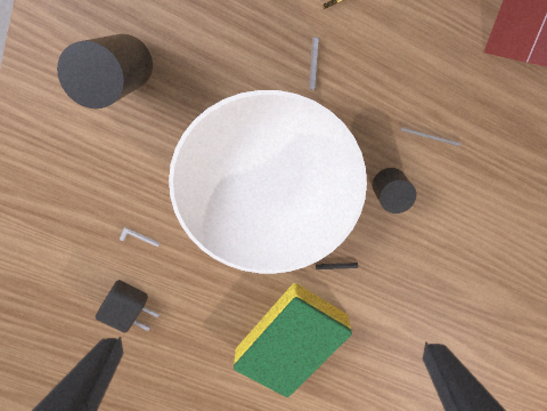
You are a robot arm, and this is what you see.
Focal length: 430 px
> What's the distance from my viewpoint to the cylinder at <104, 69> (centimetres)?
25.5 cm
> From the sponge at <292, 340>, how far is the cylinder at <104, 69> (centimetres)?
27.3 cm
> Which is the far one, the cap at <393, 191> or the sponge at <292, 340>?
the sponge
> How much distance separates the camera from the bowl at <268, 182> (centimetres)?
35.5 cm
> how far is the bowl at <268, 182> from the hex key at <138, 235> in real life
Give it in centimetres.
12.4 cm
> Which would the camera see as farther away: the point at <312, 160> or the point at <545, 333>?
the point at <545, 333>
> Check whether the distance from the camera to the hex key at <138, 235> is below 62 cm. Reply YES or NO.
YES
